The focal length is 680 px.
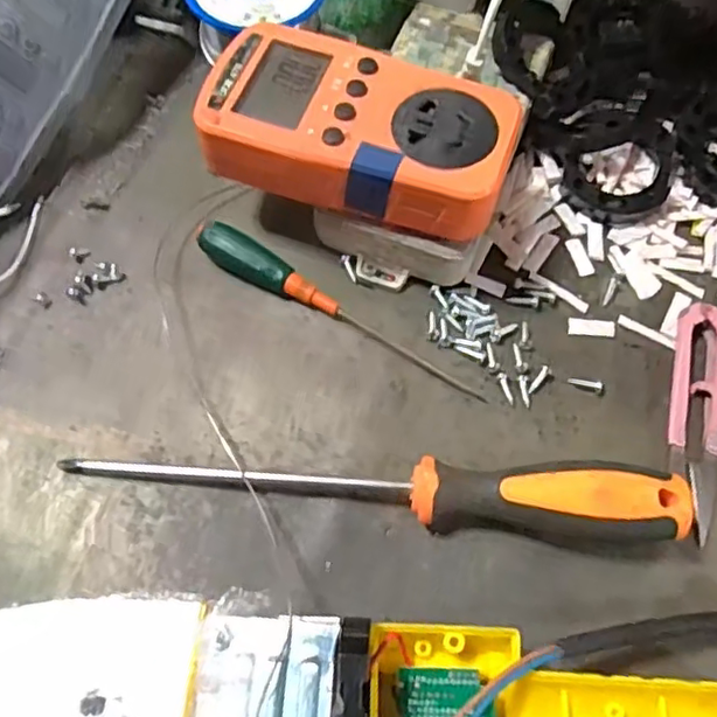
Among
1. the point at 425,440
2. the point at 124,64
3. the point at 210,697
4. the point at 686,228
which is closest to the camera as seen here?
the point at 210,697

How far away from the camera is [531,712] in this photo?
0.234 metres

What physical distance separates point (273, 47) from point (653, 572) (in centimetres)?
26.5

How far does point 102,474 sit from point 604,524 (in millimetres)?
196

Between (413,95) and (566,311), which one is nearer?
(413,95)

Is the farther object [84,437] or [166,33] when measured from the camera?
[166,33]

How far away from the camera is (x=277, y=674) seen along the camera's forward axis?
221mm

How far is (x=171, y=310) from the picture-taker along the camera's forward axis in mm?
312

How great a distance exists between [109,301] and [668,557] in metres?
0.263

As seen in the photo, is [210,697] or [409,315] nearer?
[210,697]

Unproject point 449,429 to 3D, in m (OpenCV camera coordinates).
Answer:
(0.038, 0.030, 0.288)

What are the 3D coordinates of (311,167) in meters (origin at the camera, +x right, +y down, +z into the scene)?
(-0.019, -0.077, 0.273)

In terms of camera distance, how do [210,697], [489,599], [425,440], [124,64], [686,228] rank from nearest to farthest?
1. [210,697]
2. [489,599]
3. [425,440]
4. [686,228]
5. [124,64]

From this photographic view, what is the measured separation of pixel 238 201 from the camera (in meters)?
0.336

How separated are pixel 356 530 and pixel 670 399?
14.5 cm

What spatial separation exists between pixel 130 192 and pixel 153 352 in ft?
0.298

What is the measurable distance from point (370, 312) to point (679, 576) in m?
0.165

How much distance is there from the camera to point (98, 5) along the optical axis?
12.70 inches

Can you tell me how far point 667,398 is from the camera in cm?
29.4

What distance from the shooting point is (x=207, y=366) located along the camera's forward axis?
0.300 metres

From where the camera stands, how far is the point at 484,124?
271 mm

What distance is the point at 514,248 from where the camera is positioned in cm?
32.4

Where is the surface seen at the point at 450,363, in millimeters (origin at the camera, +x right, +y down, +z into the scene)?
(40, 2, 299)
